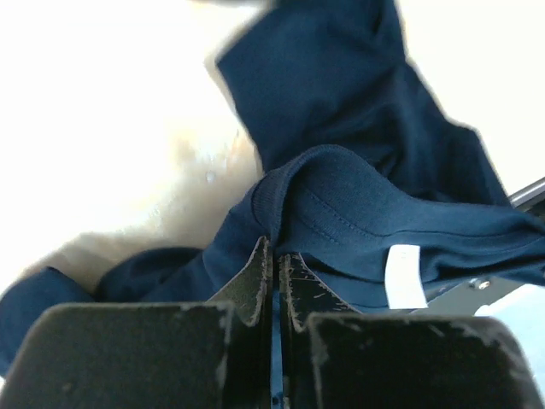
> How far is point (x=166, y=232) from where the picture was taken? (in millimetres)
288 millimetres
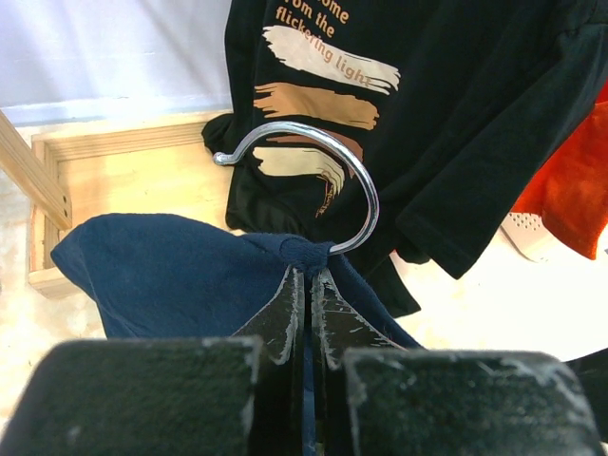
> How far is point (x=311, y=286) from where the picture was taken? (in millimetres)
122 millimetres
